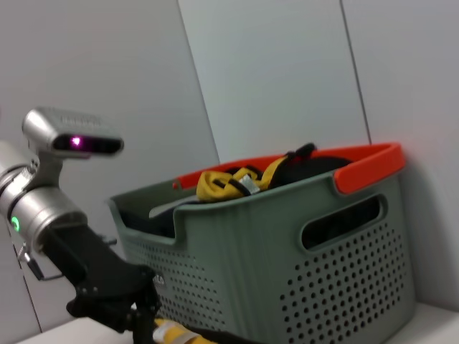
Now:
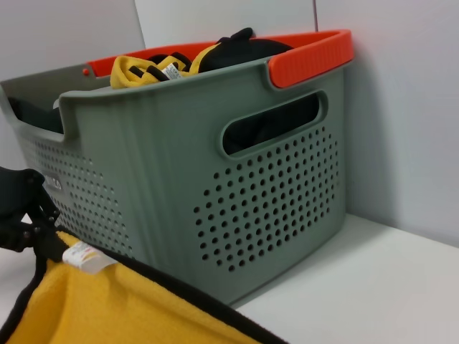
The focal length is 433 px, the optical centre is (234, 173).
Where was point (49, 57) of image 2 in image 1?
[144, 174]
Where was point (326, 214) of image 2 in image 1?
[397, 302]
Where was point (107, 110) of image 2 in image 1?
[212, 218]
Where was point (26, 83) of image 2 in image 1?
[129, 197]
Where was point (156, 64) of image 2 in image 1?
[232, 175]
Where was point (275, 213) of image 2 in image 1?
[349, 301]
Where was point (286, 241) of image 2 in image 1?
[362, 327]
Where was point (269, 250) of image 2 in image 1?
[347, 335]
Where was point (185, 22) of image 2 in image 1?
[255, 139]
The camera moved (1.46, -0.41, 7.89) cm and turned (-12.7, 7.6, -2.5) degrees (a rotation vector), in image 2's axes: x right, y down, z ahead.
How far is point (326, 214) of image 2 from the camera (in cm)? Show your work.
Match in image 1: (397, 302)
Lens distortion: small
Corrected for the turn = (397, 302) rotated by (12.7, -7.6, 2.5) degrees = (326, 205)
Disparity in y = 205 − 214 = -9 px, too small to triangulate
Depth ≈ 40.8 cm
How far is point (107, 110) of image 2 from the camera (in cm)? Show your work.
Match in image 1: (212, 218)
Lens distortion: small
Corrected for the turn = (212, 218) rotated by (12.7, -7.6, 2.5) degrees = (153, 119)
Disparity in x = 153 − 107 = 46 px
Pixels from centre = 153 − 234 = -81 px
Depth = (focal length × move right − pixels from centre × move ahead) / disparity = (433 × 1.46 − (-81) × 7.89) / 46 = (632.18 − (-639.09)) / 46 = 1271.27 / 46 = 27.6 cm
